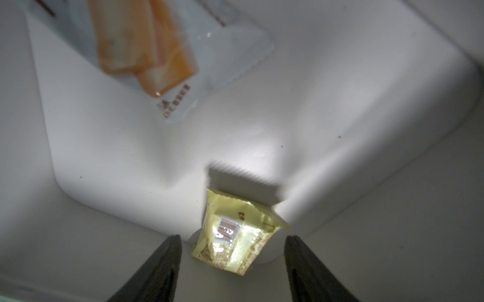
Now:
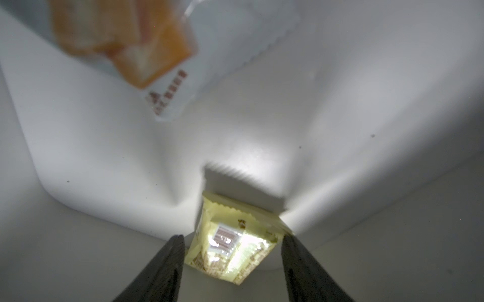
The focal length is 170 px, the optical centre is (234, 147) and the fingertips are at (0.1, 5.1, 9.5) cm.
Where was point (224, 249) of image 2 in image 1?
[227, 239]
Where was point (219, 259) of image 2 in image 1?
[223, 250]
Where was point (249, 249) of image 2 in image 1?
[249, 239]
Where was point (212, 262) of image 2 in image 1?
[217, 253]
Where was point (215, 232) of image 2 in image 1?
[219, 224]
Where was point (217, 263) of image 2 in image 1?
[222, 253]
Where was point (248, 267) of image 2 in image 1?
[249, 257]
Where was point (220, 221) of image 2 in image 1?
[222, 213]
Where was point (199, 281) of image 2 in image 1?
[203, 273]
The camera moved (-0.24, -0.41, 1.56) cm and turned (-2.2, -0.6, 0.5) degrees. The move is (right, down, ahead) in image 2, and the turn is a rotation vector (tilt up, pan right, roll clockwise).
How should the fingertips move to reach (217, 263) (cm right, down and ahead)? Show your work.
Same point in image 1: (222, 253)
Lens distortion: small
Corrected for the turn = (222, 253) rotated by (2.2, 0.6, -0.5) degrees = (225, 244)
Disparity in y = 244 - 263 = -19 px
Pixels from centre = 244 - 147 = 97 px
Depth = (focal length * move down - pixels from centre * move ahead) / disparity = (170 * (-0.41) - 97 * 1.56) / (-19) = (-69.7 - 151.32) / (-19) = -221.02 / (-19) = 11.6 cm
Right of the camera ≈ -1.2 cm
Down from the camera ≈ 7.4 cm
From the fingertips = (right, down, depth) - fingertips = (-1.2, 7.4, 11.6) - (0.1, 5.1, 9.5) = (-1.3, 2.3, 2.1) cm
Is that point where the fingertips would close? no
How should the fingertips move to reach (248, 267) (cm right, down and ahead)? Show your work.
Same point in image 1: (249, 257)
Lens distortion: small
Corrected for the turn = (249, 257) rotated by (2.2, 0.6, -0.5) degrees = (251, 248)
Disparity in y = 248 - 267 = -19 px
Pixels from centre = 248 - 147 = 101 px
Depth = (focal length * move down - pixels from centre * move ahead) / disparity = (170 * (-0.41) - 101 * 1.56) / (-19) = (-69.7 - 157.56) / (-19) = -227.26 / (-19) = 12.0 cm
Right of the camera ≈ 1.0 cm
Down from the camera ≈ 7.9 cm
From the fingertips = (right, down, depth) - fingertips = (1.0, 7.9, 12.0) - (0.1, 5.1, 9.5) = (0.9, 2.8, 2.5) cm
Is that point where the fingertips would close? no
